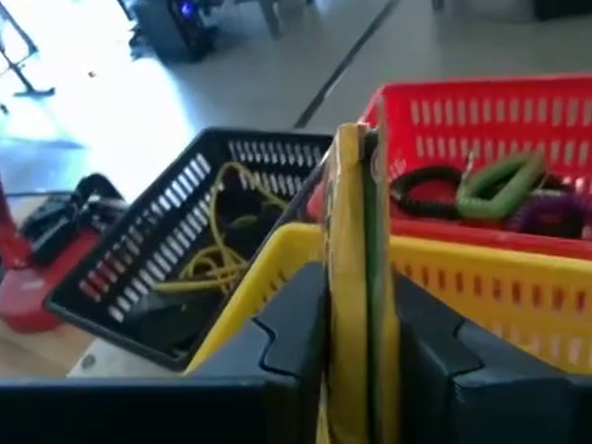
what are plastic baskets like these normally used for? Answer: storing and sorting small items
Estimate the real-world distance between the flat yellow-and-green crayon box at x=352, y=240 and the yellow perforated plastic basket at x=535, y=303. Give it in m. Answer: 0.11
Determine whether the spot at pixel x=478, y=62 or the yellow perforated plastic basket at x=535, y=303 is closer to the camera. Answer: yellow perforated plastic basket at x=535, y=303
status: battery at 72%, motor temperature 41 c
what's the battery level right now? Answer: 72%
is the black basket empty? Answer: no, there's a yellow cord and some dark stuff in it.
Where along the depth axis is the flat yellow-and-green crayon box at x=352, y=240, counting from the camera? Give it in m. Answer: 0.09
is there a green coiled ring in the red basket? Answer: yes, there is
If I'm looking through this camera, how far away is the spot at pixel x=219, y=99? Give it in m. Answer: 2.76
